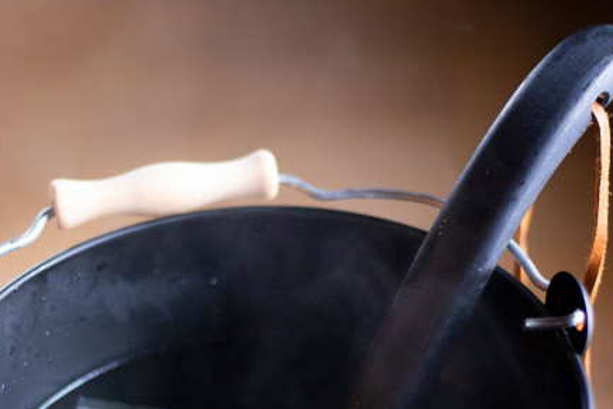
(1) Along the viewing direction, how far away is pixel (148, 408)? Report lengths in centimeters.
Solution: 68.3cm
(2) How far away does the black ladle sit from the point where this was shot? Report lengths in centimeters.
Solution: 56.0cm
(3) Pixel (214, 367) and pixel (402, 377): which one is nearer to the camera?
Solution: pixel (402, 377)
(4) Give the depth of the wooden grip on handle at (164, 189) relative to the camera. Report lengths in centimeters.
Solution: 62.4cm
(5) How far is it from the bucket wire handle at (135, 200) over to the black ladle at (474, 241)? Report lengths in centimeters.
Solution: 14.9cm
(6) Estimate the camera's range to the bucket wire handle at (135, 200). Report lengths in centimeters.
Solution: 62.3cm
(7) Where along the depth axis is pixel (207, 258), counting from the camera? Report lengths in centimeters.
Solution: 69.0cm
